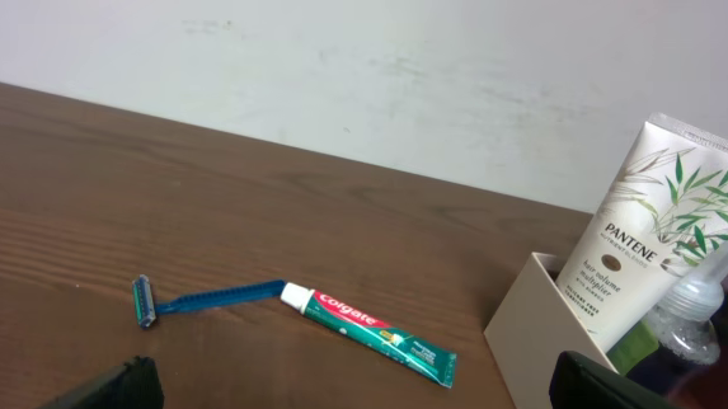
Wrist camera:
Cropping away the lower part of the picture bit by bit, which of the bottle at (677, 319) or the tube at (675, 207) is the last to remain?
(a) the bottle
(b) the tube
b
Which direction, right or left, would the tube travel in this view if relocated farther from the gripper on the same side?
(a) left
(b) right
b
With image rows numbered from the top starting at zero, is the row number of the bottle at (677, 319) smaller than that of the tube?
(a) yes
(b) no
b
